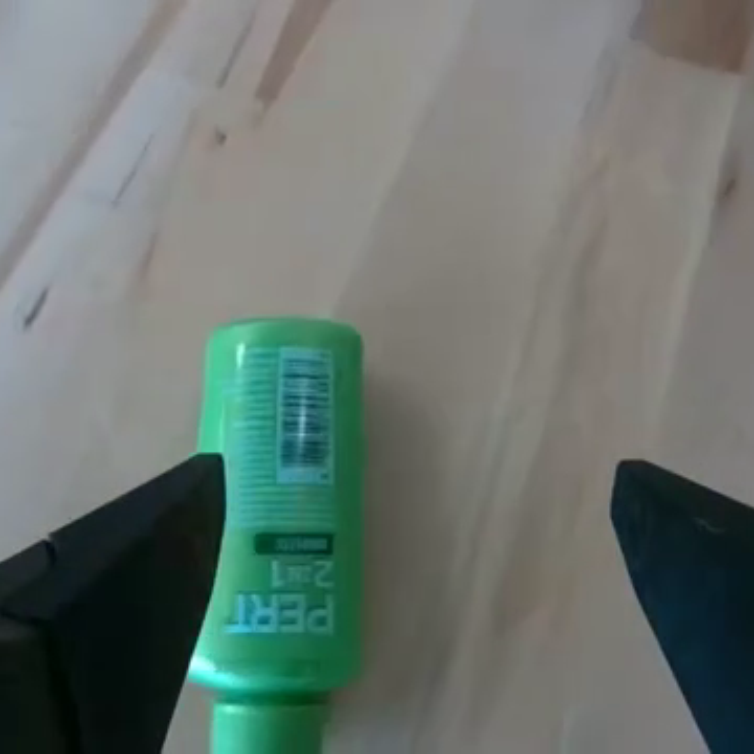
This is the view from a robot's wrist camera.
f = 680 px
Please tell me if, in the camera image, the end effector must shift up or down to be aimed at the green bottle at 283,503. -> Down
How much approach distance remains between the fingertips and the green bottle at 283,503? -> 28 mm
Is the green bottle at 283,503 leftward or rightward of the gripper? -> Left
